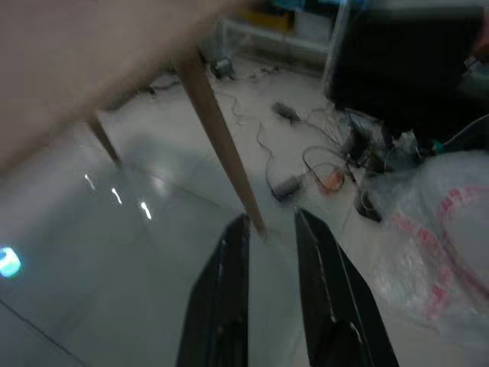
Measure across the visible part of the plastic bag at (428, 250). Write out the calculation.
Real size: about 48.1 cm
Edges: (428, 160), (428, 326)
Size in pixels = 326 - 160 = 166 px
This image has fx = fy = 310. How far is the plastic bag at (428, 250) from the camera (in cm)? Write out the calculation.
Depth = focal length * real size / size in pixels = 310 * 48.1 / 166 = 89.8 cm
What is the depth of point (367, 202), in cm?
102.3
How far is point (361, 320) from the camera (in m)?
0.066
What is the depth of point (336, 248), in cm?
8.5
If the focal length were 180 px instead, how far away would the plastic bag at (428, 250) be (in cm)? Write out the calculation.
Depth = focal length * real size / size in pixels = 180 * 48.1 / 166 = 52.2 cm
